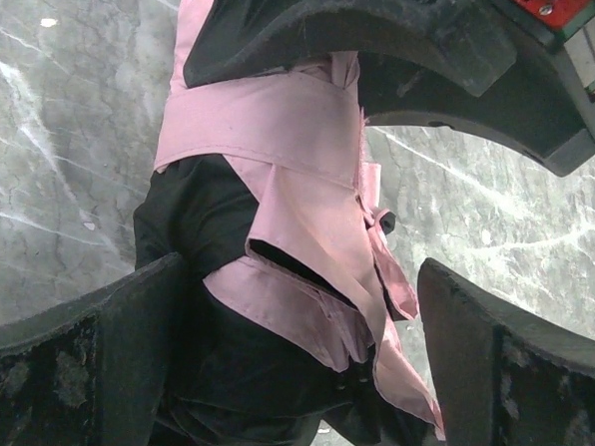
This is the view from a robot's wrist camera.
<question>depth from camera for the umbrella located at <295, 195>
Report lengths in cm. Round it.</question>
<answer>12</answer>
